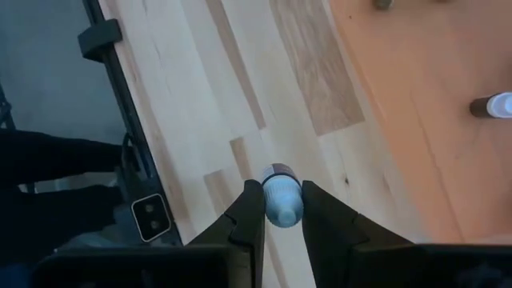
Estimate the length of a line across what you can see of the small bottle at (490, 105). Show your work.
Physical size: about 1.5 cm
Edges: (490, 97), (490, 117)
Apparent size = 117 - 97 = 20 px
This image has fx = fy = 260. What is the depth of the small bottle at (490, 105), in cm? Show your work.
Distance from the camera = focal length * physical size / apparent size = 260 * 1.5 / 20 = 19.5 cm
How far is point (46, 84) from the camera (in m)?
1.473
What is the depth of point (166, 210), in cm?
29.5
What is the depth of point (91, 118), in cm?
139.0
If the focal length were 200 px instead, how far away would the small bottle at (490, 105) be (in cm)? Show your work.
Distance from the camera = focal length * physical size / apparent size = 200 * 1.5 / 20 = 15.0 cm
